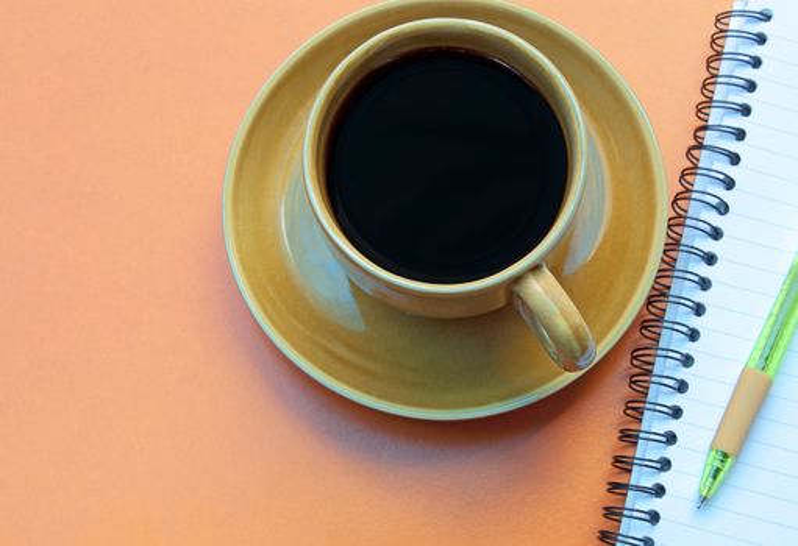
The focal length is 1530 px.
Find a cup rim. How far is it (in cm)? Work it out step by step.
Location: (564, 117)
Endpoints: (302, 158), (586, 155)
Size in pixels = sqrt((586 - 302)^2 + (158 - 155)^2) = 284 px
Physical size ≈ 8.8 cm
Depth = focal length * physical size / size in pixels = 1530 * 8.8 / 284 = 47.4 cm
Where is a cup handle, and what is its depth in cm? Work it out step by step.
Location: (555, 319)
Endpoints: (525, 273), (586, 367)
Size in pixels = sqrt((586 - 525)^2 + (367 - 273)^2) = 112 px
Physical size ≈ 3.4 cm
Depth = focal length * physical size / size in pixels = 1530 * 3.4 / 112 = 46.4 cm
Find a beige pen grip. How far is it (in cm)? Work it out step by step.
Location: (741, 411)
Endpoints: (723, 450), (759, 370)
Size in pixels = sqrt((759 - 723)^2 + (450 - 370)^2) = 88 px
Physical size ≈ 3.0 cm
Depth = focal length * physical size / size in pixels = 1530 * 3.0 / 88 = 52.2 cm
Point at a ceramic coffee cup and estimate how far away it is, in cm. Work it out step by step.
Location: (522, 272)
Endpoints: (384, 31), (562, 368)
Size in pixels = sqrt((562 - 384)^2 + (368 - 31)^2) = 381 px
Physical size ≈ 11.8 cm
Depth = focal length * physical size / size in pixels = 1530 * 11.8 / 381 = 47.4 cm
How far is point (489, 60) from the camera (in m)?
0.49
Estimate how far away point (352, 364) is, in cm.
52.2
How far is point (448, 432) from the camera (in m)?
0.55
